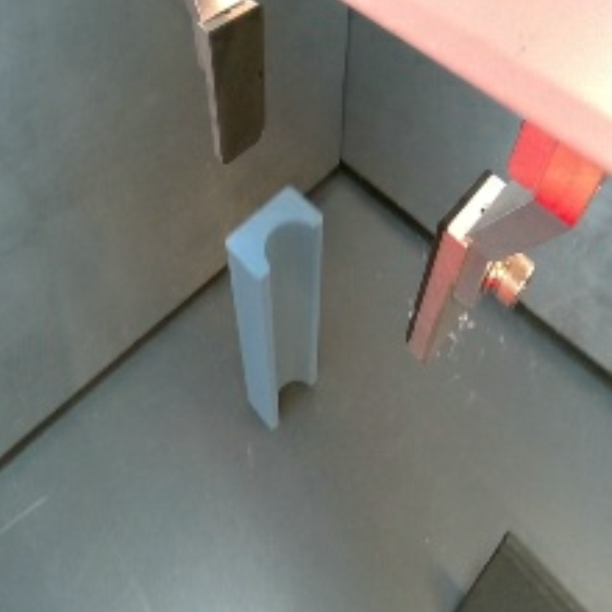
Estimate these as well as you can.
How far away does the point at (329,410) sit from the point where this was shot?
The depth is 25.8 centimetres.
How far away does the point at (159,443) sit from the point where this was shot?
The depth is 24.7 centimetres.
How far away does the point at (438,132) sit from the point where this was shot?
The depth is 31.6 centimetres.
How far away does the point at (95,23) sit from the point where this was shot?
The depth is 25.3 centimetres.
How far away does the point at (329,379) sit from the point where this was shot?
The depth is 26.8 centimetres.
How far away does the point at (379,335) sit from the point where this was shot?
The depth is 28.4 centimetres.
